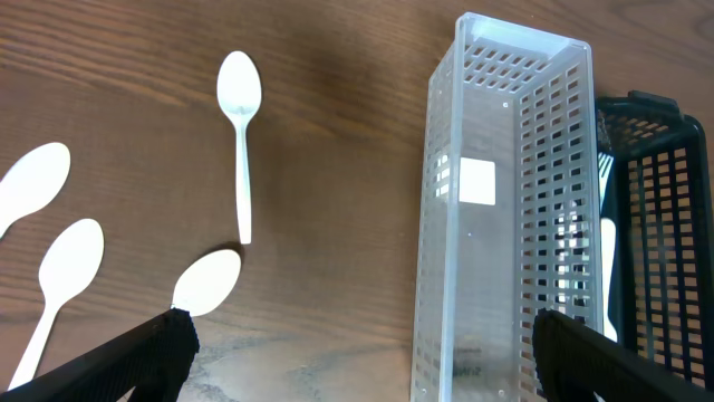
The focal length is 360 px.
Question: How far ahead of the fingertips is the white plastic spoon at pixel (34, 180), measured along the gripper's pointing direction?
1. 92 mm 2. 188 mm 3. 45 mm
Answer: 2

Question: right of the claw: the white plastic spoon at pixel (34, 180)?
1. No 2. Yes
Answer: 1

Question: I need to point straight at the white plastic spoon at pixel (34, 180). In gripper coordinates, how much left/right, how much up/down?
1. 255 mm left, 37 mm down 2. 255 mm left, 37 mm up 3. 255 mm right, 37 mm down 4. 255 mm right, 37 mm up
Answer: 1

